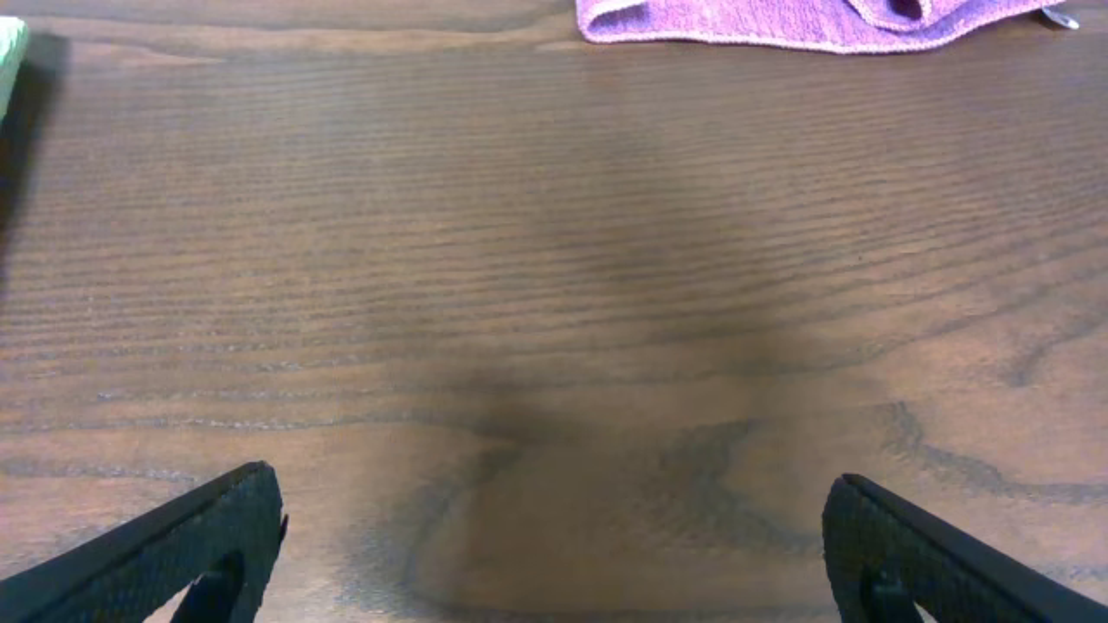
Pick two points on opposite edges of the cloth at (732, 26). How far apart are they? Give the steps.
True size: about 19.7 cm
Endpoints: (579, 26), (979, 26)
Apparent size = 979 - 579 = 400 px
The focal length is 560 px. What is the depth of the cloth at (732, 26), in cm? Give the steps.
Depth = focal length * true size / apparent size = 560 * 19.7 / 400 = 27.6 cm
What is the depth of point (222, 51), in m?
0.245
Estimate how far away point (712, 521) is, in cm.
17.0
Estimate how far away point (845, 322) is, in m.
0.204
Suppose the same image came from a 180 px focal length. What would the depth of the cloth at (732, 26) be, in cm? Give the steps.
Depth = focal length * true size / apparent size = 180 * 19.7 / 400 = 8.9 cm
